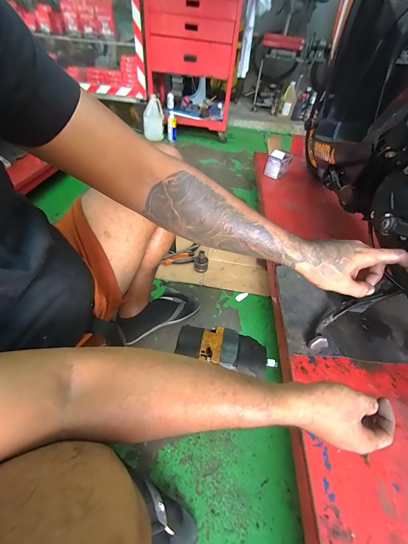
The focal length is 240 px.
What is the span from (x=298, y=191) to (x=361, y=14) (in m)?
0.619

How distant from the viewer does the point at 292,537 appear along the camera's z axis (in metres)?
0.431

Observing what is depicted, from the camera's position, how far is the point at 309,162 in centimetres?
128.2

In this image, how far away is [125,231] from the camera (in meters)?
0.460

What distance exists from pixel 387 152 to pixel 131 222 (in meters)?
0.453

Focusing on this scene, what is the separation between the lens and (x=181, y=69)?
67.43 inches

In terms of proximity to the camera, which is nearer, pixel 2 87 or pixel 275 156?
pixel 2 87

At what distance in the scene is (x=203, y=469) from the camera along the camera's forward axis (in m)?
0.491

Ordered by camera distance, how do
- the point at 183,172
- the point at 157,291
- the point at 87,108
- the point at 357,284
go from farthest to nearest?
1. the point at 157,291
2. the point at 357,284
3. the point at 183,172
4. the point at 87,108

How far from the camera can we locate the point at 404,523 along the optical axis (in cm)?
35.0

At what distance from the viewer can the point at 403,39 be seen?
0.692 metres

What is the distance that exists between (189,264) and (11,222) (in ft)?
2.193

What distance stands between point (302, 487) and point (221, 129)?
2.174 m

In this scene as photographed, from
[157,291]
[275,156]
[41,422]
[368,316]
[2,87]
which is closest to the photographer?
[41,422]

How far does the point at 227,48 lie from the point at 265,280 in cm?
166.5

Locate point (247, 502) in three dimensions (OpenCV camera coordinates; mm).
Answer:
(83, 444, 462)

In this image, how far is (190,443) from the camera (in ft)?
1.709

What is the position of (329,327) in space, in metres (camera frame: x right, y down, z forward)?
(0.299, 0.132, 0.571)

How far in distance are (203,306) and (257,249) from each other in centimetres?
47.0

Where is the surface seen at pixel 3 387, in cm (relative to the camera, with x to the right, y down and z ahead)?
(-14.2, 8.2, 16.9)

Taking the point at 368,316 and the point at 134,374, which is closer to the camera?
the point at 134,374

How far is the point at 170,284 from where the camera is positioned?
2.759 ft
